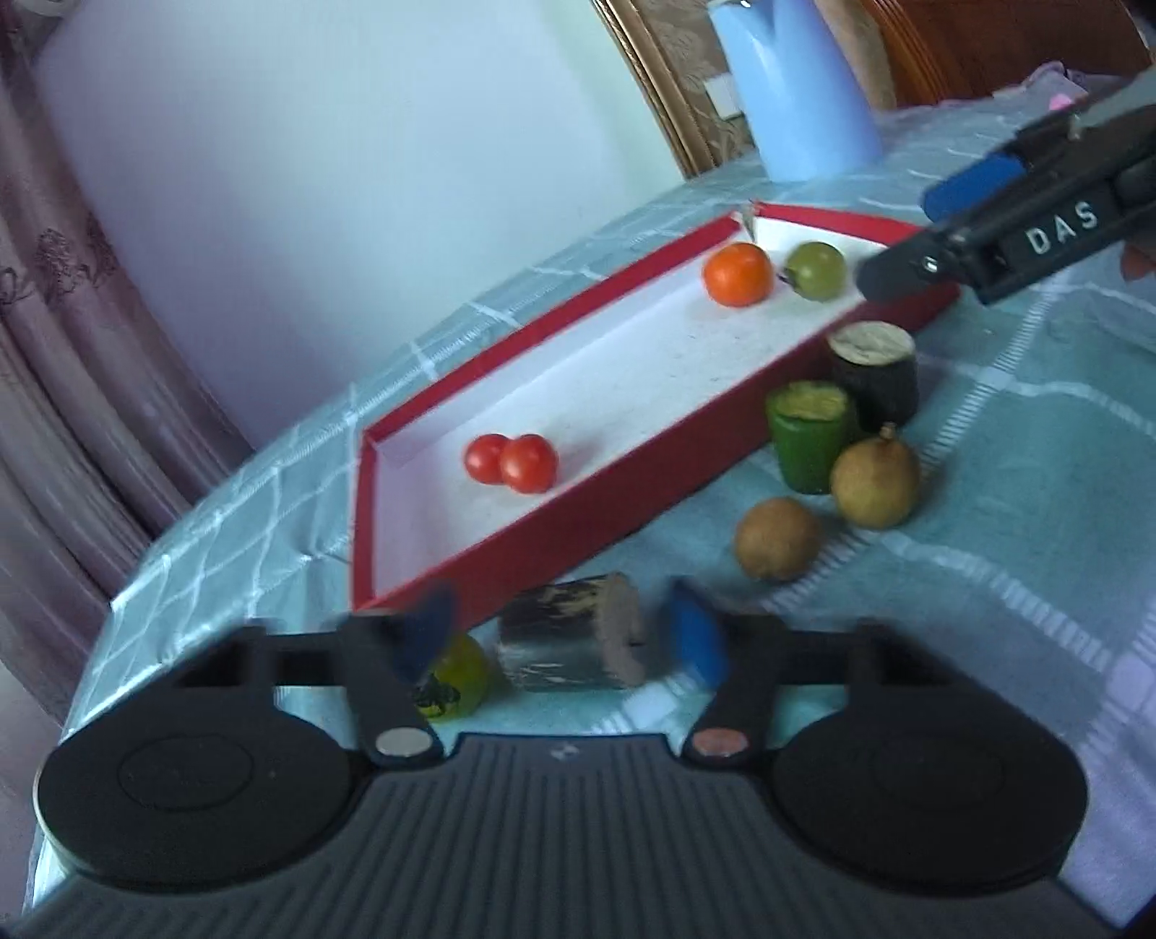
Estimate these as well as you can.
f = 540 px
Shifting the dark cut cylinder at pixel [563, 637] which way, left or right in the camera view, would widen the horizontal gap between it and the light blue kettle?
left

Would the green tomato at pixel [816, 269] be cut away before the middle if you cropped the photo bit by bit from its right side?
yes

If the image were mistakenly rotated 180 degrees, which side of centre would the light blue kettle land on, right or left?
left

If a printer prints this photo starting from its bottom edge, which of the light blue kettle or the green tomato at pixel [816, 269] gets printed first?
the green tomato

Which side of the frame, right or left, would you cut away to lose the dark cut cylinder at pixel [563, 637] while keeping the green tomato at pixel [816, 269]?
left

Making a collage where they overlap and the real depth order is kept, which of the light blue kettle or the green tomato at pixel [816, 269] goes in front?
the green tomato

